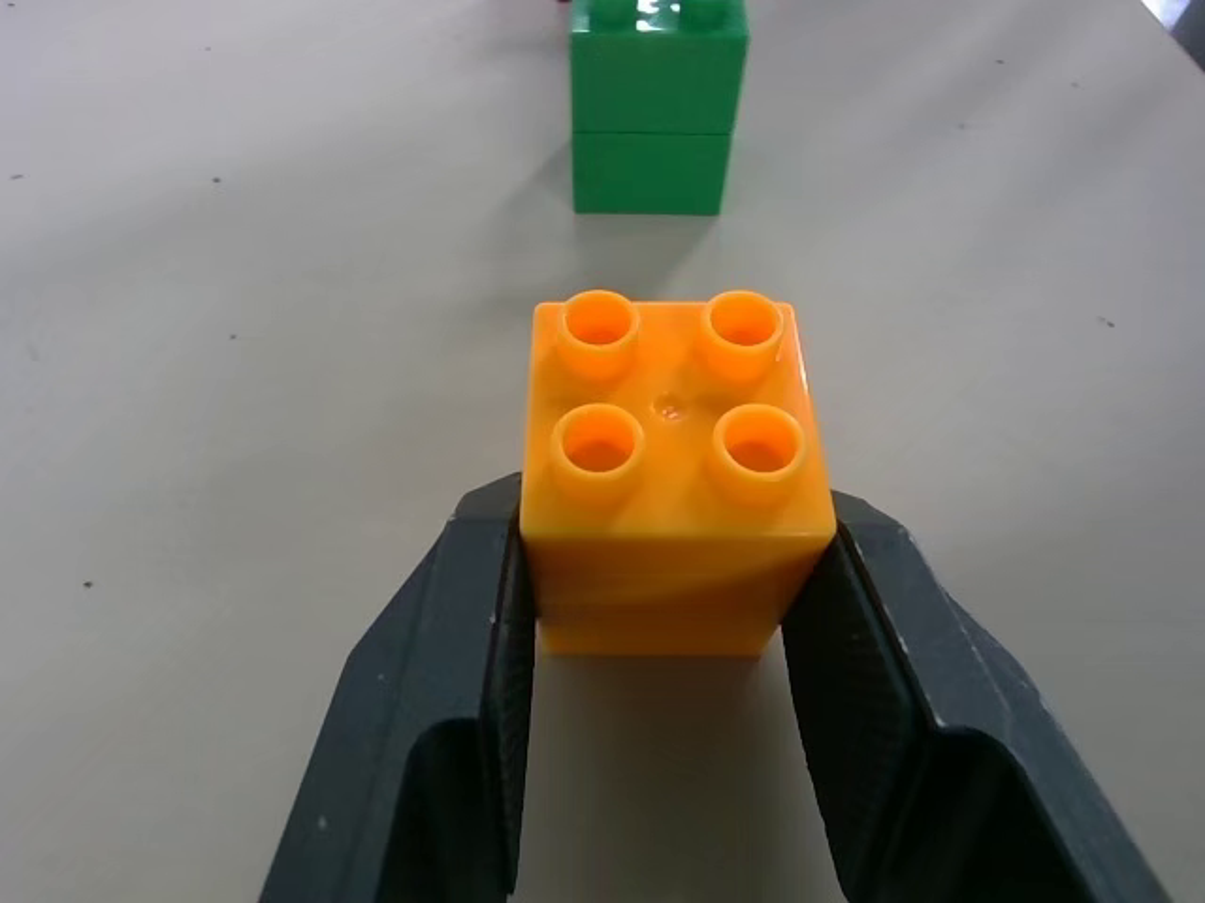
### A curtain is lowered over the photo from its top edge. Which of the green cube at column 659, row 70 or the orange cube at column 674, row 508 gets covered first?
the green cube

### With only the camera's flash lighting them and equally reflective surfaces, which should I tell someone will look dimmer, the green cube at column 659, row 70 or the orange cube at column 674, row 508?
the green cube

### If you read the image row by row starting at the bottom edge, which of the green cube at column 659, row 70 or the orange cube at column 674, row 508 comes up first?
the orange cube

